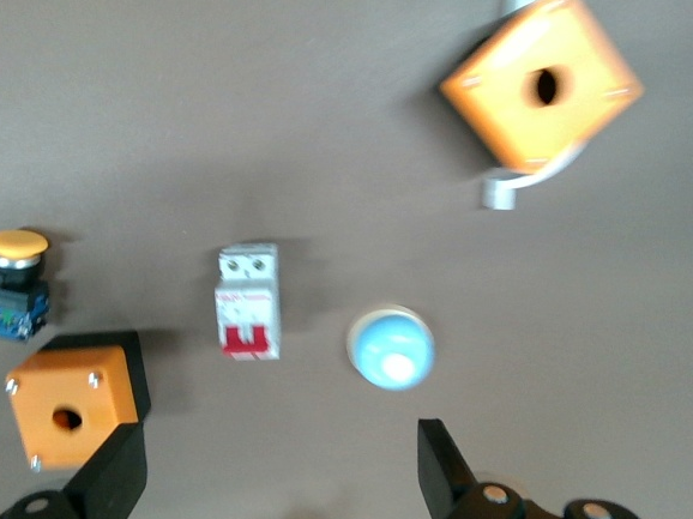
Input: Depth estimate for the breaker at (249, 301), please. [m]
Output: Around 0.303 metres
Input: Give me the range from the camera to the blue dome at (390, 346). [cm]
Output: Around 34.1 centimetres
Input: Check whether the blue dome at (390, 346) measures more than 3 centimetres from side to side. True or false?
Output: True
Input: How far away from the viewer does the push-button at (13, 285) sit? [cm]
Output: Around 33.4 centimetres
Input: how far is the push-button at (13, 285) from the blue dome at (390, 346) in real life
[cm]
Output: Around 27.7 centimetres
